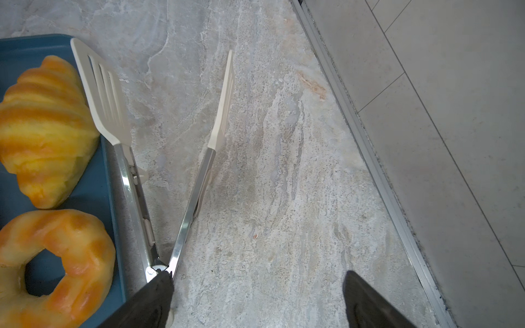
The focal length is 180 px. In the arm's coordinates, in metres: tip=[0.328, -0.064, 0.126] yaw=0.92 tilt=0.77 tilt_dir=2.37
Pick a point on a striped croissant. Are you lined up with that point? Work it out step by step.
Striped croissant: pixel (48, 130)
Spot straight below the gripper: (239, 258)
Gap right in the picture ≈ -0.171 m
Gap up in the picture ≈ 0.105 m
Picture right, in the arm's axes = (cos(yaw), sin(yaw)) = (cos(0.92), sin(0.92)) = (0.606, 0.796)
Picture up, in the arm's axes = (-sin(yaw), cos(yaw)) = (-0.796, 0.606)
Move = gap right × picture right + gap up × picture up = -0.171 × (0.606, 0.796) + 0.105 × (-0.796, 0.606) = (-0.187, -0.072) m
Goal = tip + move = (0.328, -0.064) + (-0.187, -0.072) = (0.141, -0.136) m
Length of the move = √((-0.187)² + (-0.072)²) = 0.200 m
Lined up (within 0.02 m)? 0.200 ≥ 0.02, so no
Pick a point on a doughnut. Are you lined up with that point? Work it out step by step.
Doughnut: pixel (70, 233)
Spot straight below the gripper: (239, 258)
Gap right in the picture ≈ -0.150 m
Gap up in the picture ≈ 0.025 m
Picture right, in the arm's axes = (cos(yaw), sin(yaw)) = (cos(0.92), sin(0.92)) = (0.606, 0.796)
Picture up, in the arm's axes = (-sin(yaw), cos(yaw)) = (-0.796, 0.606)
Move = gap right × picture right + gap up × picture up = -0.150 × (0.606, 0.796) + 0.025 × (-0.796, 0.606) = (-0.111, -0.104) m
Goal = tip + move = (0.328, -0.064) + (-0.111, -0.104) = (0.217, -0.168) m
Length of the move = √((-0.111)² + (-0.104)²) = 0.152 m
Lined up (within 0.02 m)? 0.152 ≥ 0.02, so no
